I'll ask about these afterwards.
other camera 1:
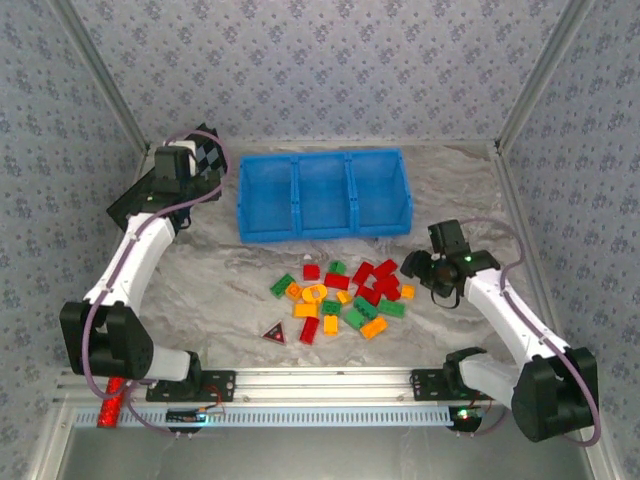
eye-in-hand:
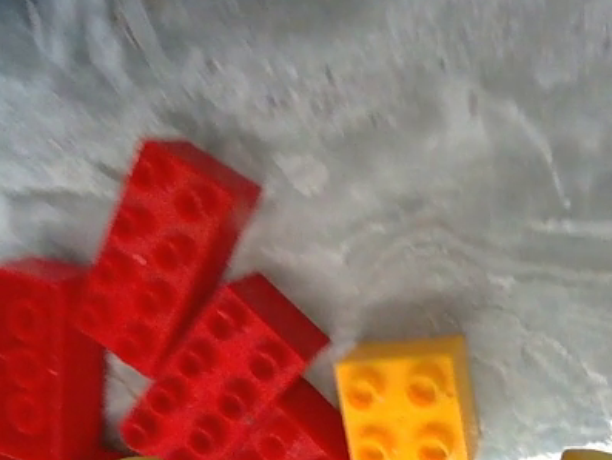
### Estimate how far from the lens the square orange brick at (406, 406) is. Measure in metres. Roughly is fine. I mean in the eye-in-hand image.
0.15

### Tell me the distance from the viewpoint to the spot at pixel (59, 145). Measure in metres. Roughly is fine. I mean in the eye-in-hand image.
0.21

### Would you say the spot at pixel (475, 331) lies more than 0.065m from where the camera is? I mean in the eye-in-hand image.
yes

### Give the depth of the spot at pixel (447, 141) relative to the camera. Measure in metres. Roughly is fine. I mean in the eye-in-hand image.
0.16

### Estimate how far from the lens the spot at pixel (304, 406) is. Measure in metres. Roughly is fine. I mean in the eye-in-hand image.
0.17

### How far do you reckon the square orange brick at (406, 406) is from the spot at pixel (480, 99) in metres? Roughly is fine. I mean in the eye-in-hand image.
0.08

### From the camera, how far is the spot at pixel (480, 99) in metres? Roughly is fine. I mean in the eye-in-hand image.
0.15

